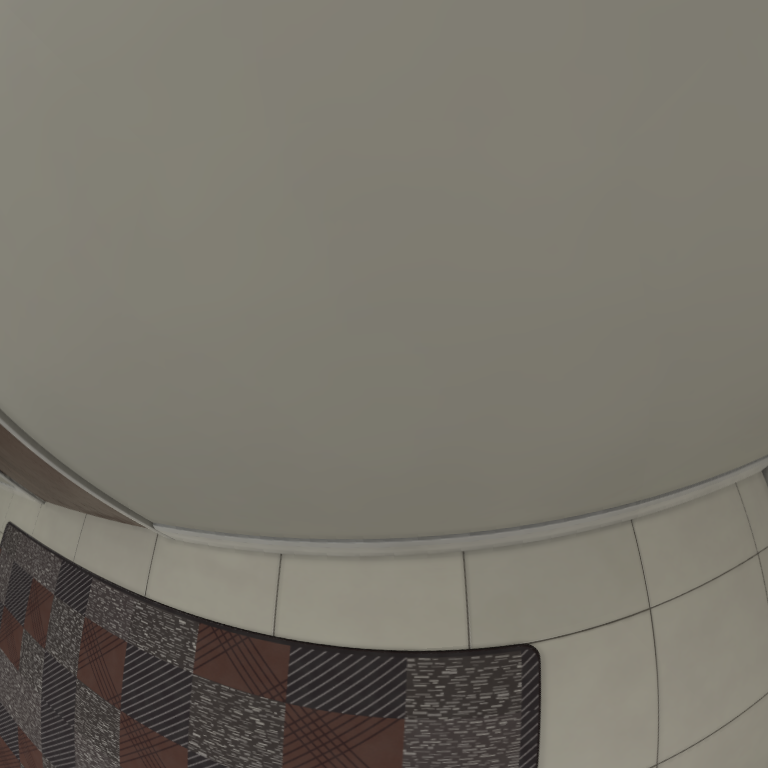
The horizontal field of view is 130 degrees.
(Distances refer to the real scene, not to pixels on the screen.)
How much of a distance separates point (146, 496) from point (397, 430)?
0.519 meters

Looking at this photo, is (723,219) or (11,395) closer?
(723,219)

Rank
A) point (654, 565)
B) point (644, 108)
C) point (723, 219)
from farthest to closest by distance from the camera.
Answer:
1. point (654, 565)
2. point (723, 219)
3. point (644, 108)

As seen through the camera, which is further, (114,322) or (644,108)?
(114,322)

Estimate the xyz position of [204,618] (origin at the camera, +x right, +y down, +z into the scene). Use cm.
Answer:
(-41.8, 54.6, 57.7)

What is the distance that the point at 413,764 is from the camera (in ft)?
1.107

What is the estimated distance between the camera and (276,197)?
0.463 feet

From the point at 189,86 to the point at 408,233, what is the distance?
133 millimetres

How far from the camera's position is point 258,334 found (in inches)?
8.24

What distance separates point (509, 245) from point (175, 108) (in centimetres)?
18.3

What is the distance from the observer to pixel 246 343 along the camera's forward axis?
21.5cm

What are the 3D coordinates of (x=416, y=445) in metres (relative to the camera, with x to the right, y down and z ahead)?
(0.031, 0.058, 0.315)

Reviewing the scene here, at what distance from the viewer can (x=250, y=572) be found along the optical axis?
65.3cm

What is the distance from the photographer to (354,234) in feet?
0.521

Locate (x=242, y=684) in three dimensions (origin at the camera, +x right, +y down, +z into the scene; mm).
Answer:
(-300, 637, 471)

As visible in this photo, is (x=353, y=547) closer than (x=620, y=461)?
No

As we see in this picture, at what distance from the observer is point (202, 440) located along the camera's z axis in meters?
0.318

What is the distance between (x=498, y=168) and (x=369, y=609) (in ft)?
2.359

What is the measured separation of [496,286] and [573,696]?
2.448ft

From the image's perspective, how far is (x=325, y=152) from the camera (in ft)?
0.412

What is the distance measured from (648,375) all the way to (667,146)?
199mm

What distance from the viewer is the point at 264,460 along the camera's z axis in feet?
1.132

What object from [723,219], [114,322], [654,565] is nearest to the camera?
[723,219]
